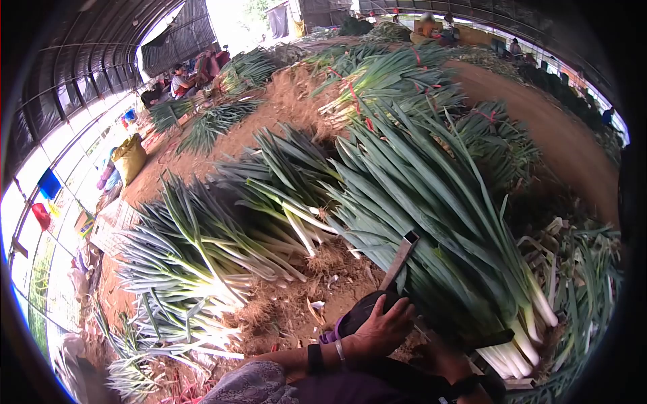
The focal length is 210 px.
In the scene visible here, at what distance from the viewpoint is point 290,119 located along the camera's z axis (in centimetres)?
184.5

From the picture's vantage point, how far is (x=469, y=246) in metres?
0.286

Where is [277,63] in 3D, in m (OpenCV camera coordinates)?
(-0.801, -2.549, 3.299)

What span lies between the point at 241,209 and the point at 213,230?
189 millimetres

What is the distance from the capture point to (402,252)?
16.18 inches

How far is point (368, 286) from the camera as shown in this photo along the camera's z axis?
0.786 meters

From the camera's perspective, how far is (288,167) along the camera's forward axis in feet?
3.325

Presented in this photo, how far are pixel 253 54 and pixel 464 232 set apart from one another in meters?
3.782

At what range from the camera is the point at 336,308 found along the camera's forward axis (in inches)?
29.81

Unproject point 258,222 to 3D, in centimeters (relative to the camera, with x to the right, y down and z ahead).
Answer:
(-28.4, 11.8, 94.0)

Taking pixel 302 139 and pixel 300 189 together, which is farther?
pixel 302 139

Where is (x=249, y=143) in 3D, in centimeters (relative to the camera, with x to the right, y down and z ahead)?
(-62.3, -47.6, 174.0)

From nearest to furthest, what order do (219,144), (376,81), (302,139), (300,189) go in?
(300,189), (376,81), (302,139), (219,144)

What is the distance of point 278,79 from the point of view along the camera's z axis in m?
2.188

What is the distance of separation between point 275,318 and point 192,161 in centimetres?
177.3

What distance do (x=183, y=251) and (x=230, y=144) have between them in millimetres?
1329

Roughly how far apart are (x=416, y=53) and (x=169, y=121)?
3.416 metres

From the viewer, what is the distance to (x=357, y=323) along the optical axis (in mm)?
359

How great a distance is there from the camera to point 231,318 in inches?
27.56

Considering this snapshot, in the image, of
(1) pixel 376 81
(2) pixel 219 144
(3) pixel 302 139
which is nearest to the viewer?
(1) pixel 376 81

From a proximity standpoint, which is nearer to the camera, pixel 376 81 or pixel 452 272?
pixel 452 272

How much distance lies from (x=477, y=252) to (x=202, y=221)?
95.2 cm
